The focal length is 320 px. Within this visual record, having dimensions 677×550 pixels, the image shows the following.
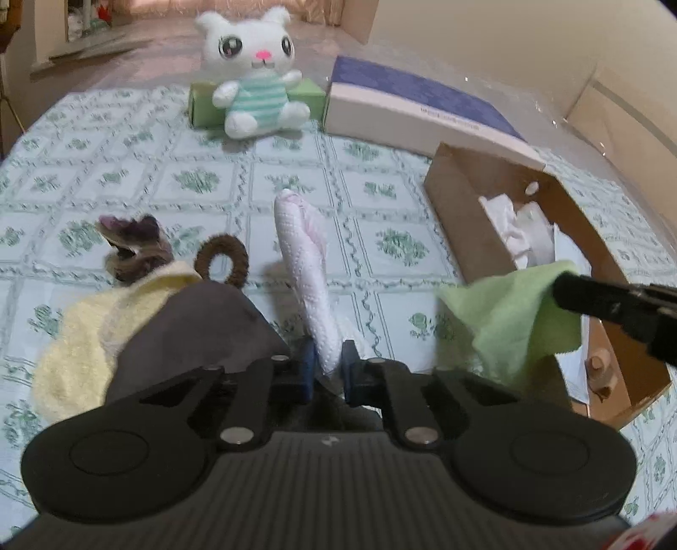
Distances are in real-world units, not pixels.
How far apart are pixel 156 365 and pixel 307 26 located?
5.608ft

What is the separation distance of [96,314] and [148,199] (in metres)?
0.141

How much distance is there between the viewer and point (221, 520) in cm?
3.7

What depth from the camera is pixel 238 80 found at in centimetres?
31.0

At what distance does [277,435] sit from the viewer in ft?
0.200

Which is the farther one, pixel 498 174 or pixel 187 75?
pixel 187 75

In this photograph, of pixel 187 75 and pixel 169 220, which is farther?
pixel 187 75

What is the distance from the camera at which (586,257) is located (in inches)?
12.38

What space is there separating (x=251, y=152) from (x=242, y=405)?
0.332 m

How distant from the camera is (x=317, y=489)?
46mm

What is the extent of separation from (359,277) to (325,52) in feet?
2.470

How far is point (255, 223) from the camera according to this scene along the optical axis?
273 millimetres

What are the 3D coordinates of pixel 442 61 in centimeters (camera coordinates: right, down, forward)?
(47.4, -86.8, 105.8)

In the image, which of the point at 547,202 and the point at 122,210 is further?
the point at 547,202

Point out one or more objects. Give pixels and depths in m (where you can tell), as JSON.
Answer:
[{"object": "plush bunny", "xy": [250, 76], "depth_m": 0.309}, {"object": "dark grey mask", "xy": [199, 326], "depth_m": 0.134}, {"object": "yellow towel", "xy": [81, 334], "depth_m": 0.147}, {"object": "rolled white cloth", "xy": [307, 271], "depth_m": 0.152}, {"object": "blue-and-white box", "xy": [419, 106], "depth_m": 0.408}, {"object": "brown hair tie", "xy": [222, 262]}]

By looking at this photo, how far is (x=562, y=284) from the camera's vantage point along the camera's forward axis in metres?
0.132

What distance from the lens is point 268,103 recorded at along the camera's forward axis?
339 millimetres

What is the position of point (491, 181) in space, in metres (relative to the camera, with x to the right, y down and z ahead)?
(0.215, -0.116, 0.371)
